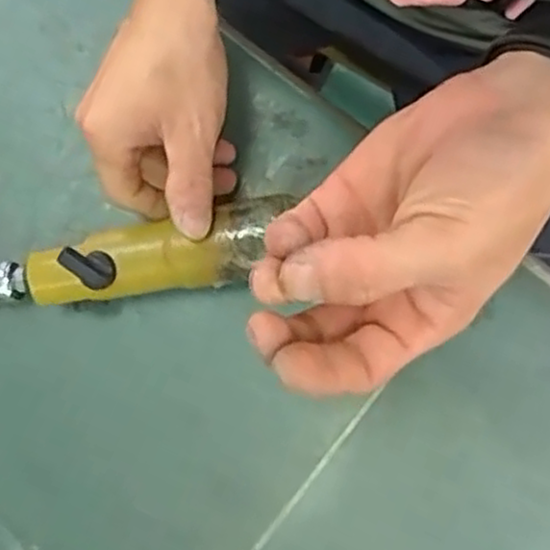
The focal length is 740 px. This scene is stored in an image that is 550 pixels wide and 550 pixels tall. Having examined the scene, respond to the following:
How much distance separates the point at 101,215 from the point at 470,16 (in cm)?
28.0

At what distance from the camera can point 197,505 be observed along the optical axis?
430 mm

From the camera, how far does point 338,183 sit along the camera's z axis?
289mm

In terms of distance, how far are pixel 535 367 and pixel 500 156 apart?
0.707 feet

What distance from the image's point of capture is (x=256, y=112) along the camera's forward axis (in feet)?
1.415

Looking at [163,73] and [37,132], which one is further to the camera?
[37,132]

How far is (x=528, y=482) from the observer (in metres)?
0.425

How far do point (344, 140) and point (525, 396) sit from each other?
177 millimetres

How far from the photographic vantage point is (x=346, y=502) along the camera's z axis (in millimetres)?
427

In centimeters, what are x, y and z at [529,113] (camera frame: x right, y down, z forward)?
(9.0, -5.8, 25.7)

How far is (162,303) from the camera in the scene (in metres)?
0.434

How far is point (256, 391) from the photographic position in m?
0.432

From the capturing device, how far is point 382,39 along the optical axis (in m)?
0.524

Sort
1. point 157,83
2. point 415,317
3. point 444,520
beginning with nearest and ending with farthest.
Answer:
point 415,317 < point 157,83 < point 444,520

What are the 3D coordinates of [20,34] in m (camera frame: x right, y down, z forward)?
(-0.158, -0.150, 0.447)

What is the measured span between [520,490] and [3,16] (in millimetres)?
413

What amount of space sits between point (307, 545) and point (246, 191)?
19.7cm

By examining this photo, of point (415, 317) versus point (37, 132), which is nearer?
point (415, 317)

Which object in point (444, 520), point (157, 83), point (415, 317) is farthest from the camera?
point (444, 520)

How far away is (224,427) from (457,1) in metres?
0.297

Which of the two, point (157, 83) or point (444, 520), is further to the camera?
point (444, 520)

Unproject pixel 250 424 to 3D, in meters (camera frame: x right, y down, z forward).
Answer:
(-0.014, 0.082, 0.431)

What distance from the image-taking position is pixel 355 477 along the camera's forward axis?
0.427m
